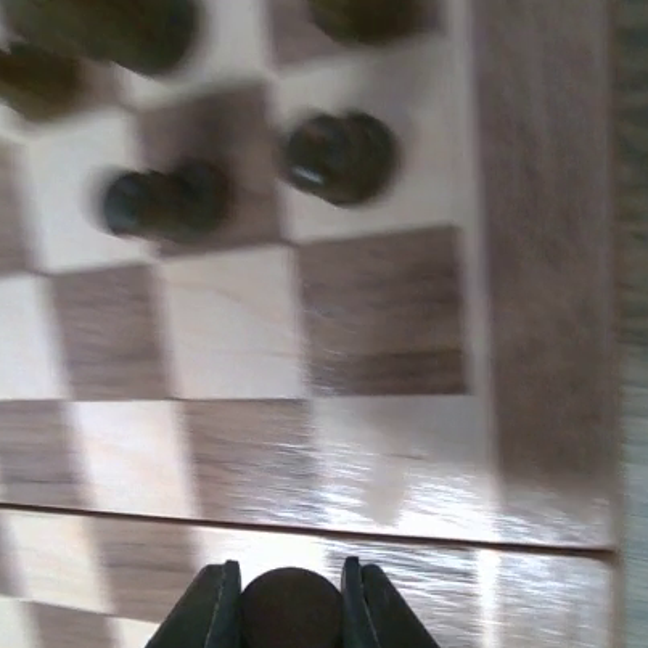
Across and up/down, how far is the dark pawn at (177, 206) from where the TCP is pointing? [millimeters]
19 mm to the left / 52 mm up
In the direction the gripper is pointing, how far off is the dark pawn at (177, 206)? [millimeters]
37 mm
